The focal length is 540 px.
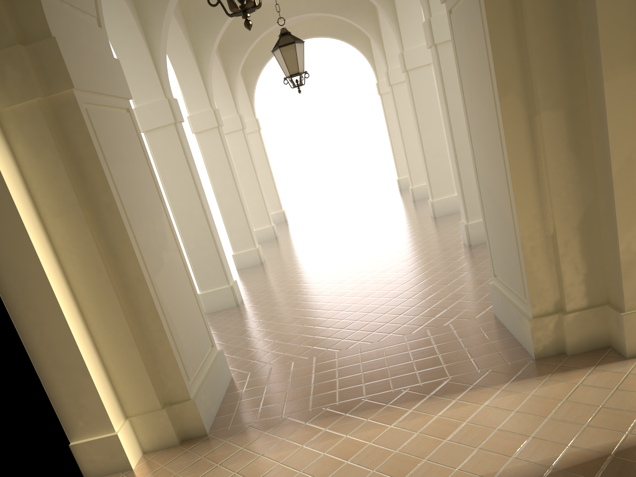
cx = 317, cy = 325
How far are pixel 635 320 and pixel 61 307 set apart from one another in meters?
5.27

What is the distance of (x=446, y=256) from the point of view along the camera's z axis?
10.1 m

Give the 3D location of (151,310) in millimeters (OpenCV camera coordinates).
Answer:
(-1673, -145, 5478)

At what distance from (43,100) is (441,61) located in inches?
271

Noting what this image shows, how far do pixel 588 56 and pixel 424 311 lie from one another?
12.6ft

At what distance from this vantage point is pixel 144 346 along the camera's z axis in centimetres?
561

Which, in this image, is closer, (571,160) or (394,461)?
(394,461)

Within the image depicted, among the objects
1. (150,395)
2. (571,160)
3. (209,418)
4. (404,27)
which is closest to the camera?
(571,160)

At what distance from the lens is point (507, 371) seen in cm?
540

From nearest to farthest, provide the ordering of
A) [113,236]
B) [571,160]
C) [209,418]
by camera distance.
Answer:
1. [571,160]
2. [113,236]
3. [209,418]

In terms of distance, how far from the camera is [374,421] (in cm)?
519

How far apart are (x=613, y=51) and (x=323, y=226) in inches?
541

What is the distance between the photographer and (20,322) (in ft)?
16.8

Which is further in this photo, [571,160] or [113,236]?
[113,236]

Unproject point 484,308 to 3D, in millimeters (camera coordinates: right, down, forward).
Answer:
(2186, -213, 7130)

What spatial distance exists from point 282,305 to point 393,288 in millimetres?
2101

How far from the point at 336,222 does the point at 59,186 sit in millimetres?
13229

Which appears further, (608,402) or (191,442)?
(191,442)

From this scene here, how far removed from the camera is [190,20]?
1270 centimetres

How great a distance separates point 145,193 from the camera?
19.5 feet

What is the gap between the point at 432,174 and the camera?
13640mm

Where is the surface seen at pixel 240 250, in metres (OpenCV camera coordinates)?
(-2.05, -1.98, 14.42)

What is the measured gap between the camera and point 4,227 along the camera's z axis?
15.9 feet
